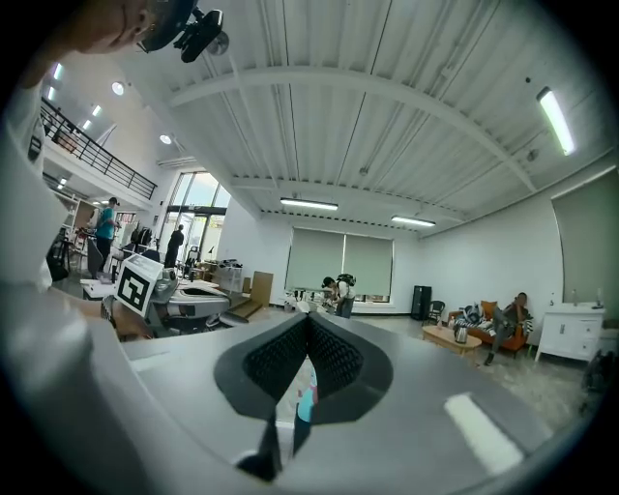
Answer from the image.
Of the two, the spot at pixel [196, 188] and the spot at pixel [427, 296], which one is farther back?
spot at pixel [196, 188]
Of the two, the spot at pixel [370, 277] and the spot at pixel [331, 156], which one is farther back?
spot at pixel [370, 277]
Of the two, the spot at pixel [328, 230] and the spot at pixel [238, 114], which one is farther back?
spot at pixel [328, 230]
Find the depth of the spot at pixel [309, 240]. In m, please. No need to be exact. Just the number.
4.7
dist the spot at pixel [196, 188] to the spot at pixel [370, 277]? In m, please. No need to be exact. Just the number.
7.8
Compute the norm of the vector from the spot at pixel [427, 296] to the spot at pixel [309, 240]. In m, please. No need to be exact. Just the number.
4.0
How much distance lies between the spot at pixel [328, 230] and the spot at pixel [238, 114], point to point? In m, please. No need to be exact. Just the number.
3.8
